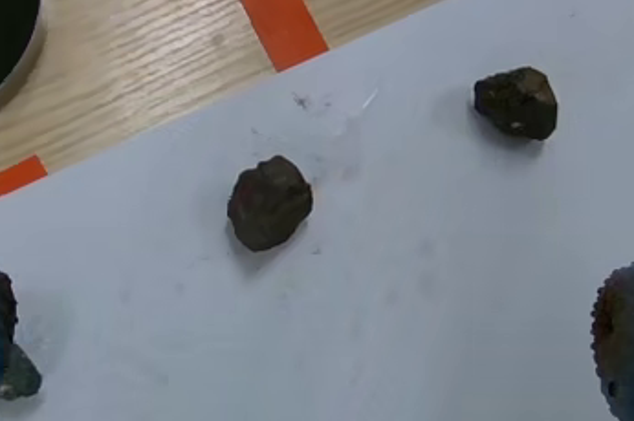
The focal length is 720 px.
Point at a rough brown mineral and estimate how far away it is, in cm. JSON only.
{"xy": [268, 204], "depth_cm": 21.2}
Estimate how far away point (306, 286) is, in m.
0.230
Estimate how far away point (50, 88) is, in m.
0.229
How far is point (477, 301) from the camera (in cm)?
23.7
